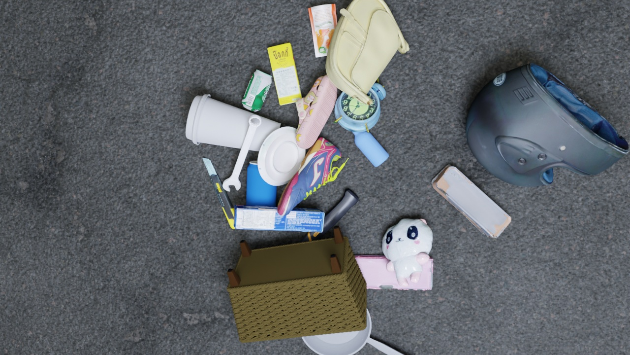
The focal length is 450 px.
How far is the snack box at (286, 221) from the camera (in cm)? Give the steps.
Opposite edges: (234, 217), (324, 220)
Real size across the view ≈ 22.9 cm
Apparent size = √((324 - 234)² + (220 - 217)²) = 90 px
Distance from the camera = focal length · real size / apparent size = 450 · 22.9 / 90 = 114.5 cm
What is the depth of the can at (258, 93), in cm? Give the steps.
Opposite edges: (264, 72), (249, 110)
Real size across the view ≈ 10.5 cm
Apparent size = √((264 - 249)² + (110 - 72)²) = 41 px
Distance from the camera = focal length · real size / apparent size = 450 · 10.5 / 41 = 115.2 cm
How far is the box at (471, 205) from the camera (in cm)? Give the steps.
Opposite edges: (438, 173), (503, 231)
Real size across the view ≈ 22.5 cm
Apparent size = √((503 - 438)² + (231 - 173)²) = 87 px
Distance from the camera = focal length · real size / apparent size = 450 · 22.5 / 87 = 116.4 cm
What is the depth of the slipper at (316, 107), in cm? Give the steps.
Opposite edges: (330, 80), (296, 143)
Real size across the view ≈ 18.1 cm
Apparent size = √((330 - 296)² + (143 - 80)²) = 72 px
Distance from the camera = focal length · real size / apparent size = 450 · 18.1 / 72 = 113.1 cm
